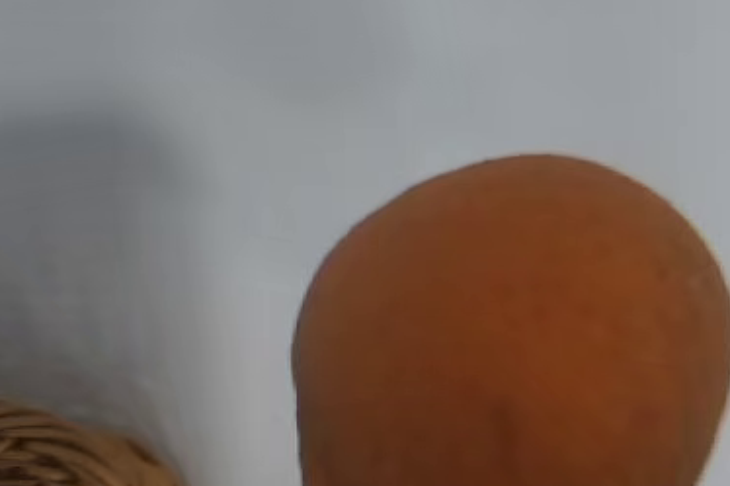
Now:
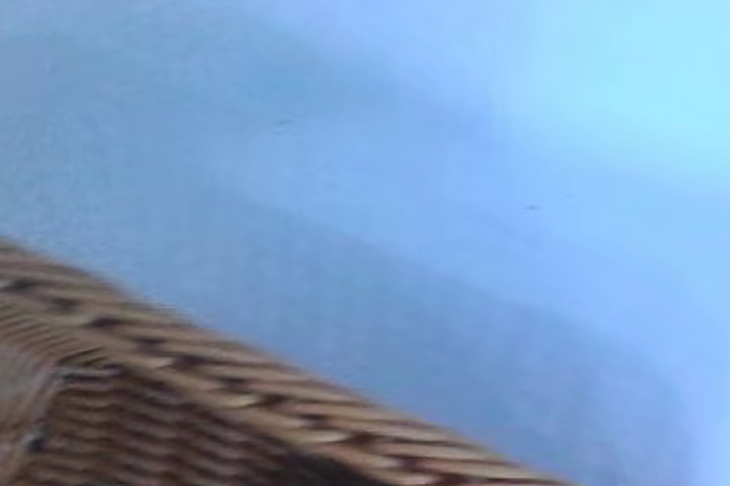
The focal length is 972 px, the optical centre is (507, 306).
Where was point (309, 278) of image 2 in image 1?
out of view
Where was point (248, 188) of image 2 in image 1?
out of view
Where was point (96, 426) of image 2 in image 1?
out of view
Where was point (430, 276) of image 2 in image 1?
out of view
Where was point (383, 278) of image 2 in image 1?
out of view
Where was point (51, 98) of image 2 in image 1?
out of view
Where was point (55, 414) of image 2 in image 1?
out of view
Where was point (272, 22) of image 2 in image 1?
out of view
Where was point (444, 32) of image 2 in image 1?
out of view
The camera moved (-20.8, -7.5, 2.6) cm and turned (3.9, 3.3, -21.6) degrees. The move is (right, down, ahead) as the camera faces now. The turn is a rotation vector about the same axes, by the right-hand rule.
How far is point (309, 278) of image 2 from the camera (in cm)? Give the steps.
Match in image 1: out of view, so can't triangulate
Depth ≈ 30.2 cm
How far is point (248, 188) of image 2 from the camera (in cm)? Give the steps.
Match in image 1: out of view, so can't triangulate
Depth ≈ 30.5 cm
